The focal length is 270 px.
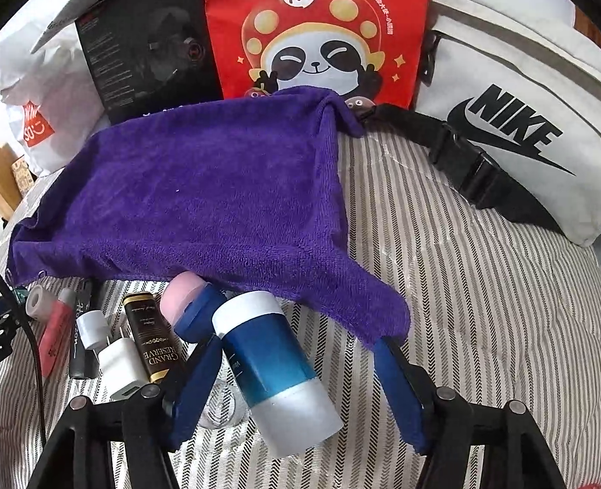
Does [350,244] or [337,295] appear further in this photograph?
[350,244]

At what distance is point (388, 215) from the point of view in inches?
7.63

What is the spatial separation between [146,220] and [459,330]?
24.8cm

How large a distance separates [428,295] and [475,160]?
0.128 meters

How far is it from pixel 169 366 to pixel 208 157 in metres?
0.199

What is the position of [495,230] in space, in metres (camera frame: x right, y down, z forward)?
(0.167, -0.016, 0.184)

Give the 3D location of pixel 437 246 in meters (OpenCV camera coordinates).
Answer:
(0.100, 0.000, 0.175)

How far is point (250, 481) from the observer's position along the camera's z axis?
0.092 metres

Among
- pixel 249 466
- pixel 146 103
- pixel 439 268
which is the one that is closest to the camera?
pixel 249 466

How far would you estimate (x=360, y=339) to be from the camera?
135mm

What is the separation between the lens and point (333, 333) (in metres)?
0.140

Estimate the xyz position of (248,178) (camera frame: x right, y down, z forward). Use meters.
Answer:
(-0.044, -0.057, 0.220)

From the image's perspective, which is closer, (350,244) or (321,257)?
(321,257)

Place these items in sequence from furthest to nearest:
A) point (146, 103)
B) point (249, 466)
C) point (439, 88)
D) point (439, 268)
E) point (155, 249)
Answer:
point (146, 103)
point (439, 88)
point (439, 268)
point (155, 249)
point (249, 466)

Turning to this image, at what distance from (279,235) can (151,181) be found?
6.14 inches

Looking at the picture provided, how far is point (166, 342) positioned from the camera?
0.436 feet

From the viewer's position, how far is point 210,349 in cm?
9.5

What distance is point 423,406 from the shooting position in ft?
0.198

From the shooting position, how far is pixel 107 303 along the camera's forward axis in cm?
15.7

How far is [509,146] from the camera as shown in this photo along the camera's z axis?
0.184 m

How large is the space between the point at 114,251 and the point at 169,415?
0.125m

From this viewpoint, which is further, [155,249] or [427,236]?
[427,236]

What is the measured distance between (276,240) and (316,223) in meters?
0.042
